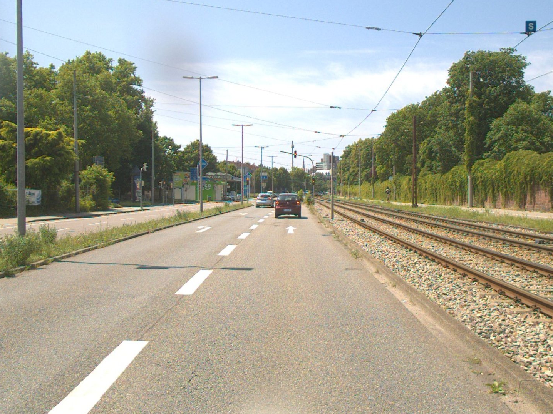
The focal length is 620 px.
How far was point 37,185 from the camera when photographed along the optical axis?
46376mm

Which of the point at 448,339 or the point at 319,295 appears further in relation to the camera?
the point at 319,295

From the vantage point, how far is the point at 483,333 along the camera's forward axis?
6234 millimetres

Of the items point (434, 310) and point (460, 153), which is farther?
point (460, 153)

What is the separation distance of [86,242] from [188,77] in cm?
2569

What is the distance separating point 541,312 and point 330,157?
91.2 ft

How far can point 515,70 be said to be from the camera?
2221 inches

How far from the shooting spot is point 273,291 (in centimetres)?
935

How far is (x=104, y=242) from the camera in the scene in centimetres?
1742

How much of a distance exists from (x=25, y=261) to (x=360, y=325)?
795cm

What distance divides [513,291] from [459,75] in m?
53.9

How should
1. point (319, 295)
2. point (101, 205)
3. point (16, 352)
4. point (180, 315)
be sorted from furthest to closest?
point (101, 205)
point (319, 295)
point (180, 315)
point (16, 352)

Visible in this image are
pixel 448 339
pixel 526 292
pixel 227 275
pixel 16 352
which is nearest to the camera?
pixel 16 352

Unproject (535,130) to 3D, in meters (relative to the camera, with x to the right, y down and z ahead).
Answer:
(20.97, -5.96, 49.85)

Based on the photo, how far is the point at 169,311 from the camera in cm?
789

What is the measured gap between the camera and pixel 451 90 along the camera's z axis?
60240 mm

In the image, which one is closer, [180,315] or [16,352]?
[16,352]

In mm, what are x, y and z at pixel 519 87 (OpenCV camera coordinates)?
(23112, -10827, 58362)

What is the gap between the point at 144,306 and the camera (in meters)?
8.11

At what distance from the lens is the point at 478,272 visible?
34.6ft

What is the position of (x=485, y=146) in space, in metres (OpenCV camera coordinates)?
(19.72, -5.46, 58.28)

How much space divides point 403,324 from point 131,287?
183 inches

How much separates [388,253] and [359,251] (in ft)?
3.37
